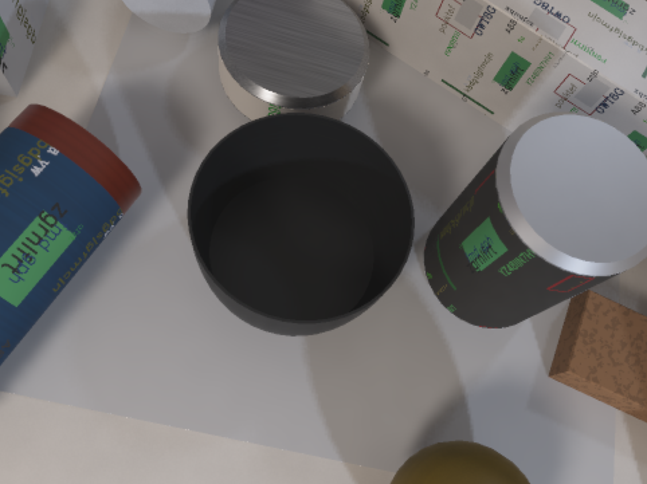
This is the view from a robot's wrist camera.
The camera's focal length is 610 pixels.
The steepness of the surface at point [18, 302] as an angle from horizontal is 63 degrees.
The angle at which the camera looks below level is 69 degrees.
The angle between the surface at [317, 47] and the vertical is 90 degrees.
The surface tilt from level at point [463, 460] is 51 degrees.
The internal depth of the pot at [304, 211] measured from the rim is 6 cm.
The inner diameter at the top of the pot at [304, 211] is 10 cm.
